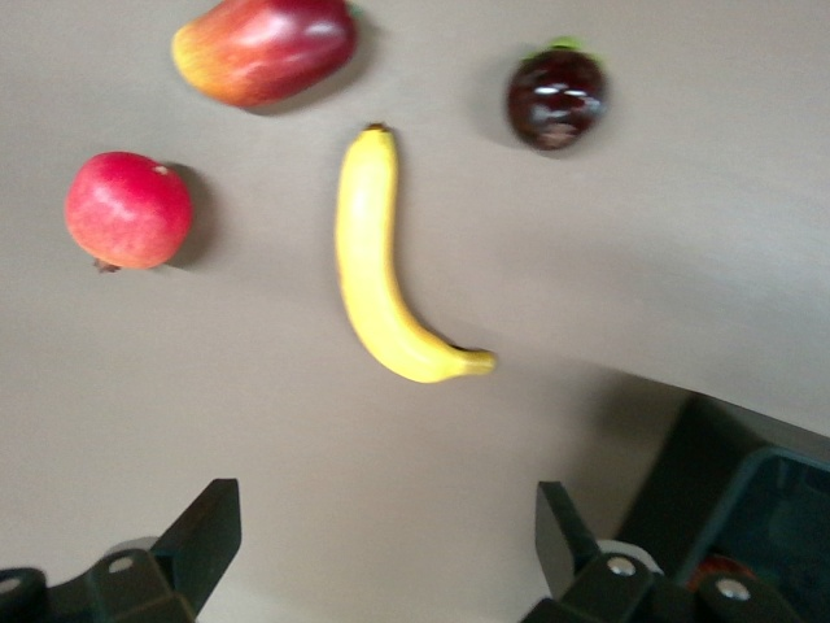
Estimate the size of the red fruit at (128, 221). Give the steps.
True size ≈ 7.5 cm
Endpoints: (128, 152), (128, 266)
Apparent size = 266 - 152 = 114 px
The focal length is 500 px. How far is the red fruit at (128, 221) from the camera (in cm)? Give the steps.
Distance = focal length * true size / apparent size = 500 * 7.5 / 114 = 32.9 cm
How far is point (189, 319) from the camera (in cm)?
40.8
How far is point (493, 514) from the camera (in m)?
0.418
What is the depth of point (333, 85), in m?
0.351
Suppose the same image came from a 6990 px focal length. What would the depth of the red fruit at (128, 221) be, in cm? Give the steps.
Distance = focal length * true size / apparent size = 6990 * 7.5 / 114 = 459.9 cm
